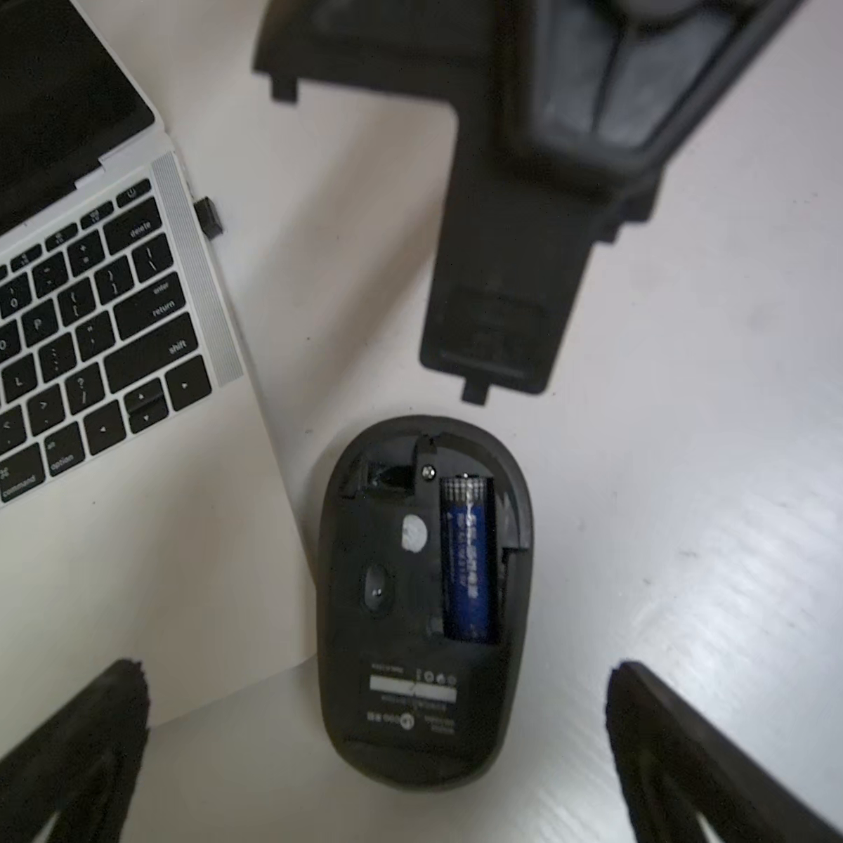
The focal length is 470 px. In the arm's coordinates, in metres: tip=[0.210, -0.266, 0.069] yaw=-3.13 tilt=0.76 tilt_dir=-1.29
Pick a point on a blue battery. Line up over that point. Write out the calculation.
Blue battery: at (469, 554)
Spot straight below the gripper: (415, 648)
Offset right in the picture ≈ 0.016 m
Offset up in the picture ≈ 0.024 m
Picture right, in the arm's axes = (cos(yaw), sin(yaw)) = (cos(-3.13), sin(-3.13)) = (-1.000, -0.012)
Picture up, in the arm's axes = (-sin(yaw), cos(yaw)) = (0.012, -1.000)
Move = offset right * picture right + offset up * picture up = 0.016 * (-1.000, -0.012) + 0.024 * (0.012, -1.000) = (-0.016, -0.024) m
New position = tip + move = (0.210, -0.266) + (-0.016, -0.024) = (0.194, -0.290) m
Distance to move = sqrt((-0.016)^2 + (-0.024)^2) = 0.029 m
Lined up already (within 0.02 m)? 0.029 >= 0.02, so no
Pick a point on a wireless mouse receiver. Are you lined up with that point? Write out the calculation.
Wireless mouse receiver: at (208, 217)
Spot straight below the gripper: (415, 648)
Offset right in the picture ≈ -0.085 m
Offset up in the picture ≈ 0.151 m
Picture right, in the arm's axes = (cos(yaw), sin(yaw)) = (cos(-3.13), sin(-3.13)) = (-1.000, -0.012)
Picture up, in the arm's axes = (-sin(yaw), cos(yaw)) = (0.012, -1.000)
Move = offset right * picture right + offset up * picture up = -0.085 * (-1.000, -0.012) + 0.151 * (0.012, -1.000) = (0.087, -0.150) m
New position = tip + move = (0.210, -0.266) + (0.087, -0.150) = (0.297, -0.416) m
Distance to move = sqrt(0.087^2 + (-0.150)^2) = 0.173 m
Lined up (within 0.02 m)? 0.173 >= 0.02, so no
